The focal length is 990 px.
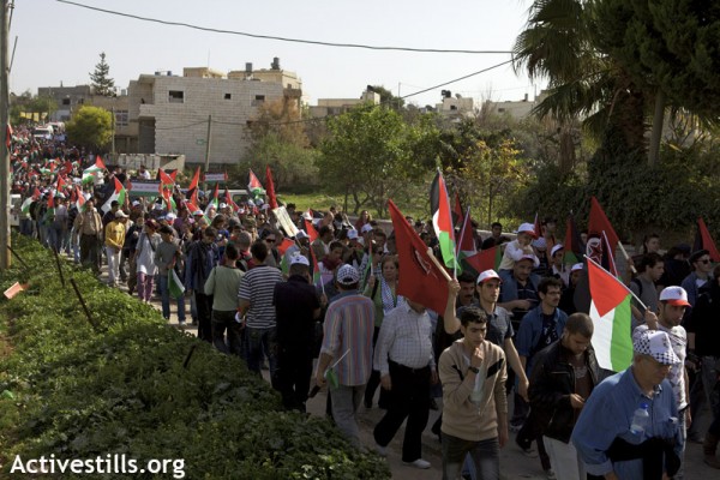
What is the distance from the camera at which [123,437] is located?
7.86 metres

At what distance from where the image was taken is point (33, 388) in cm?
1041

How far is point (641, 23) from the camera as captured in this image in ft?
54.9

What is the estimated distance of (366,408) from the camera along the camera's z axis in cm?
1071

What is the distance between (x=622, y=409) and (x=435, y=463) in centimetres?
388

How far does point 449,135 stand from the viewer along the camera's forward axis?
44.2 m

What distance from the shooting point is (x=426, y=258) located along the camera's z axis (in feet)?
25.8

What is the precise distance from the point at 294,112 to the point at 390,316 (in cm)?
7005

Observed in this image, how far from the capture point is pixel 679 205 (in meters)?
17.9

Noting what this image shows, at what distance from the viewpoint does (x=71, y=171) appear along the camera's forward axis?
162 ft

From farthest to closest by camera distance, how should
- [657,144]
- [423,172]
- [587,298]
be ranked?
[423,172] > [657,144] > [587,298]

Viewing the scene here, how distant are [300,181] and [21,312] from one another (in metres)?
47.8

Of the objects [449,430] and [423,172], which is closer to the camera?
[449,430]

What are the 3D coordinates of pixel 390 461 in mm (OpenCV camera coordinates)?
(268, 1937, 8648)

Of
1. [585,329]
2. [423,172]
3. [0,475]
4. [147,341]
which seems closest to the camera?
[585,329]

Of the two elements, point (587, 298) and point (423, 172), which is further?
point (423, 172)

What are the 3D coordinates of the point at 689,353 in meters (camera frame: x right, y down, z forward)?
(3.02, 1.04, 9.07)

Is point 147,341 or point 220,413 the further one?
point 147,341

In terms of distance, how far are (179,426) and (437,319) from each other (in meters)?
2.68

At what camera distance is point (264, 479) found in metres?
6.12

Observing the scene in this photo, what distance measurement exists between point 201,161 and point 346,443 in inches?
2917

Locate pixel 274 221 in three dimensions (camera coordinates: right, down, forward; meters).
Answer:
(-1.64, -0.36, 18.91)

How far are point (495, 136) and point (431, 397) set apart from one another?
33570 mm
